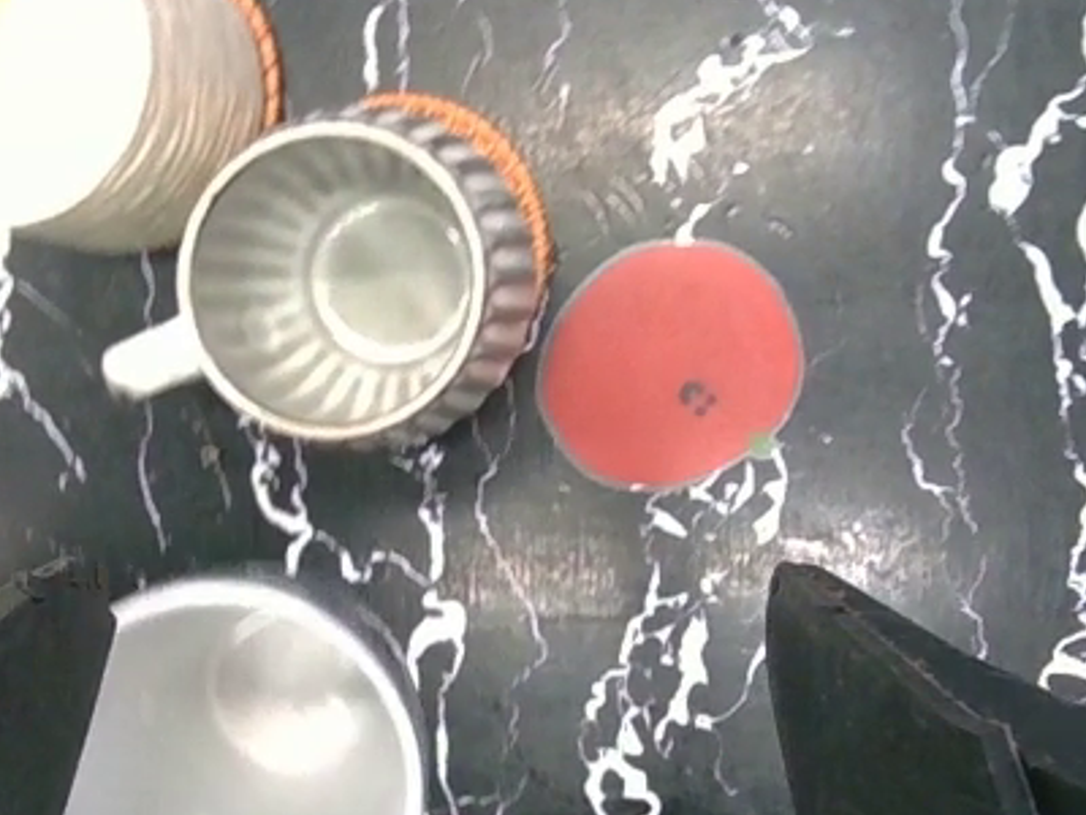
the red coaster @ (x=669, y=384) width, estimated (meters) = 0.089
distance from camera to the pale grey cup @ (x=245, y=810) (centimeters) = 21.6
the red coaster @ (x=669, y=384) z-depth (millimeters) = 395
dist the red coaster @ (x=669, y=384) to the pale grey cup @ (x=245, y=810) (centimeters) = 22.5
